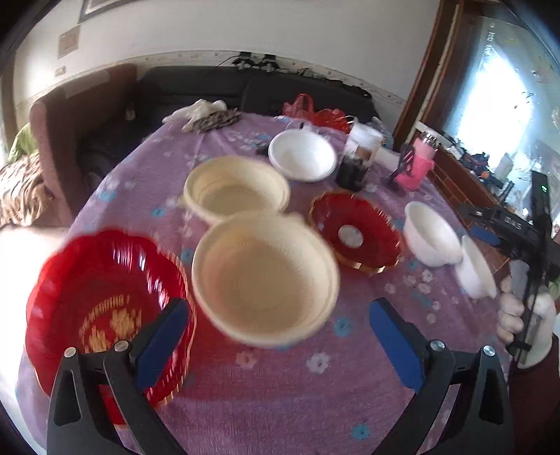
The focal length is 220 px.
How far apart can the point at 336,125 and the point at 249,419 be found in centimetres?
136.7

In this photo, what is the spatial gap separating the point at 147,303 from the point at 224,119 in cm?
53.1

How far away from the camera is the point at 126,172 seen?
311 millimetres

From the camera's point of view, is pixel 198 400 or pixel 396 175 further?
pixel 396 175

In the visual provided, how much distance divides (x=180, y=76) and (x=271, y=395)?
169.7 cm

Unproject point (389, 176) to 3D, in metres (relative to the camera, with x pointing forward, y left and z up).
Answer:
(0.548, -0.317, 0.174)

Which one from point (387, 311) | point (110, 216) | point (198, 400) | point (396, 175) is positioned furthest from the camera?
point (396, 175)

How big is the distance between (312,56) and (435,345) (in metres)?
1.855

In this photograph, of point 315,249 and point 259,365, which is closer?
point 259,365

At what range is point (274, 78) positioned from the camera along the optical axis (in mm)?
1190

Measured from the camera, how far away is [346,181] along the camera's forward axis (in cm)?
41.7

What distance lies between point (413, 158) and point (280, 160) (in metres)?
0.360

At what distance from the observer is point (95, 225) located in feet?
0.740

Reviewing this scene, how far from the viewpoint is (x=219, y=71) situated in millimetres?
1121

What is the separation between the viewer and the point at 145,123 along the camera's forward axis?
1165mm

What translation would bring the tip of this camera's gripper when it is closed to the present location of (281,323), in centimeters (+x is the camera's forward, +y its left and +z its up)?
(8.3, -0.3, -5.6)

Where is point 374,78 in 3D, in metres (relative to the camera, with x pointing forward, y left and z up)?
(1.341, -0.817, 1.352)

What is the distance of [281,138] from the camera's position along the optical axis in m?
0.405

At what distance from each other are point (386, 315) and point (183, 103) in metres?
1.602

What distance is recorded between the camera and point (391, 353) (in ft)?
0.253

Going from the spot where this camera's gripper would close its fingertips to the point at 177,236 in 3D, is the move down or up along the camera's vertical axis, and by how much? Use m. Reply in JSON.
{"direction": "up", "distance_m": 0.034}

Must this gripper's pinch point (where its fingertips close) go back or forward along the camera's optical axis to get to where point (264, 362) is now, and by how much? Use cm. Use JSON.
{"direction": "forward", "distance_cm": 5.4}

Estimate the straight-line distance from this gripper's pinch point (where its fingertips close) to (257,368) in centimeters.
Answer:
10.6

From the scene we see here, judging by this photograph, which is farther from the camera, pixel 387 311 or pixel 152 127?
pixel 152 127

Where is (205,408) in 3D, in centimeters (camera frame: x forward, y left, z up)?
(13.7, 6.6, -15.3)

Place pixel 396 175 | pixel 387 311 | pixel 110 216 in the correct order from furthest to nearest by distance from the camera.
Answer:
pixel 396 175 → pixel 110 216 → pixel 387 311

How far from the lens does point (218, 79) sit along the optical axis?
1133 millimetres
